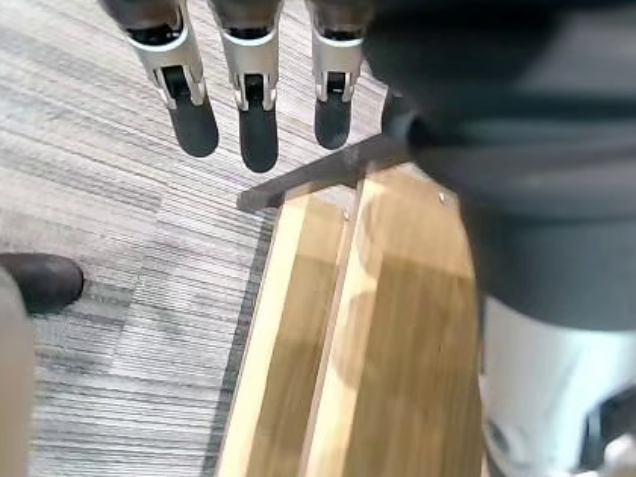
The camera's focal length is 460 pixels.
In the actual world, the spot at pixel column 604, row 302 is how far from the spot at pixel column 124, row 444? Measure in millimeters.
Around 575 mm
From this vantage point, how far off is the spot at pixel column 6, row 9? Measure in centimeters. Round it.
Around 47 cm
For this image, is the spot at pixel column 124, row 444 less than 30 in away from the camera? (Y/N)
Y
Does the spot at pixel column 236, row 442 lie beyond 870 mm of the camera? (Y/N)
N
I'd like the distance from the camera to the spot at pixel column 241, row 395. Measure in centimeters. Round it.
Around 49 cm
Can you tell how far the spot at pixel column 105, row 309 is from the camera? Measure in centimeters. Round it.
Around 51 cm
